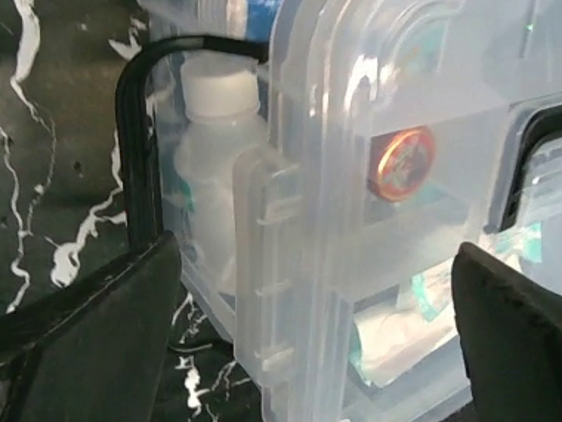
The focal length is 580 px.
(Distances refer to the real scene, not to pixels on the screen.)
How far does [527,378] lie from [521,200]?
10.0 cm

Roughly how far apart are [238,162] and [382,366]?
0.102m

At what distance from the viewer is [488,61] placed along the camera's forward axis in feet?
0.478

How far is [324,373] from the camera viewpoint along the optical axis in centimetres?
16.9

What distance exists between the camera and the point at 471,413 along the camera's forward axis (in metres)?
0.571

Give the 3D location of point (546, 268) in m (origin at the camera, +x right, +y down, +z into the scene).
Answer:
(0.115, 0.025, 0.245)

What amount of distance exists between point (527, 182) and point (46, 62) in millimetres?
172

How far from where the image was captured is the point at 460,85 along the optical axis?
146 mm

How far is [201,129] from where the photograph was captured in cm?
22.6

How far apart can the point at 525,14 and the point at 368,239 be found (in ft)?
0.237

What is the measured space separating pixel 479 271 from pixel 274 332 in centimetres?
5.8

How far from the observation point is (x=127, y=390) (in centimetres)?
11.6

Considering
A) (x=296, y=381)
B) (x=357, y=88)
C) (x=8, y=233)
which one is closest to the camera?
(x=357, y=88)

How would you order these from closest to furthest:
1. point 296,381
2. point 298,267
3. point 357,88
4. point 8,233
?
point 357,88 → point 298,267 → point 296,381 → point 8,233

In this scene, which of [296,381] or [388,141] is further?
[296,381]

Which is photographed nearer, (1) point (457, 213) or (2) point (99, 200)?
(1) point (457, 213)

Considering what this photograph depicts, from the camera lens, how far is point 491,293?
112 millimetres

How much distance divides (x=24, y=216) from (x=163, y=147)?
61 millimetres

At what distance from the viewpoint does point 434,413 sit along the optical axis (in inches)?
8.79

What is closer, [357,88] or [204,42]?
[357,88]

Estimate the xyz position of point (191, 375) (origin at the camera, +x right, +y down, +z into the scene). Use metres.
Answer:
(-0.048, 0.089, 0.327)

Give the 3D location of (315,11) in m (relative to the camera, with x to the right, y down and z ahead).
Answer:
(0.007, -0.042, 0.120)

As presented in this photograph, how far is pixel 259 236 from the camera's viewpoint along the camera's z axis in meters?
0.141
